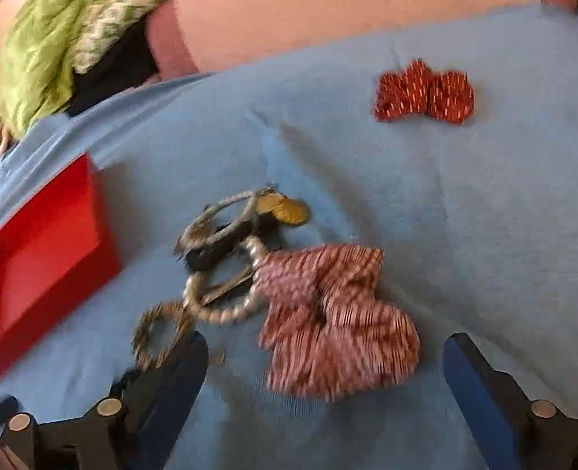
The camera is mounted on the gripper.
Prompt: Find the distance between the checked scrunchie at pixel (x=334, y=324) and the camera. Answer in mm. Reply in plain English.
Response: The camera sees the checked scrunchie at pixel (x=334, y=324) at a depth of 169 millimeters.

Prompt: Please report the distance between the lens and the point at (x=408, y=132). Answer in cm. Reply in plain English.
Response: Looking through the camera, the point at (x=408, y=132) is about 29.1 centimeters away.

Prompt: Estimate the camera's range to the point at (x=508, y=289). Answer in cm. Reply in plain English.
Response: The camera is separated from the point at (x=508, y=289) by 17.7 centimeters.

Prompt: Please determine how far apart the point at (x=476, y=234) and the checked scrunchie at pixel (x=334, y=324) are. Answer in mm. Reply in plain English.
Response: Measured in 3D, the distance from the point at (x=476, y=234) to the checked scrunchie at pixel (x=334, y=324) is 117 millimeters.

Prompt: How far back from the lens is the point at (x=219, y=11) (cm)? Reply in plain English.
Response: The z-distance from the camera to the point at (x=219, y=11) is 50.5 centimeters.

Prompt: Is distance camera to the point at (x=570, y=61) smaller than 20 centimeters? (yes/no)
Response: No.

